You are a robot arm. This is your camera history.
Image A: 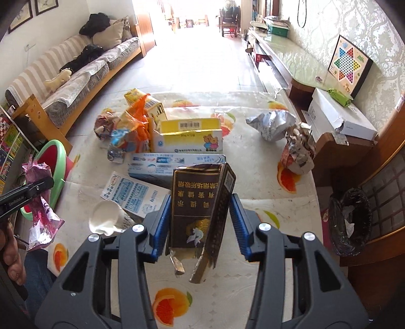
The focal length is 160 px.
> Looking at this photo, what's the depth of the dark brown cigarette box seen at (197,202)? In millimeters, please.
~109 mm
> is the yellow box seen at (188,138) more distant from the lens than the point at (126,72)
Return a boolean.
false
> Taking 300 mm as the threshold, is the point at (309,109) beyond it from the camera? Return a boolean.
true
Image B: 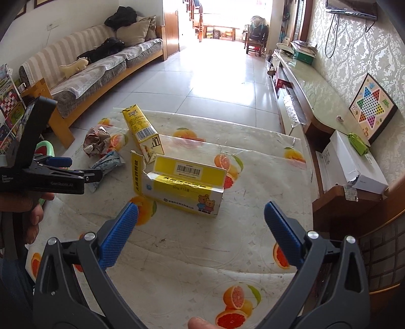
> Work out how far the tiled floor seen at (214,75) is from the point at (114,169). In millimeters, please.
~1677 mm
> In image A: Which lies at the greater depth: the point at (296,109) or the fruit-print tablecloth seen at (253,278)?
the point at (296,109)
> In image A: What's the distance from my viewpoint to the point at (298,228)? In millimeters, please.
~191 mm
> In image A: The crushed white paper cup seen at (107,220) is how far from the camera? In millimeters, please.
~147 mm
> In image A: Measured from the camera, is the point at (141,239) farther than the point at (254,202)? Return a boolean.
false
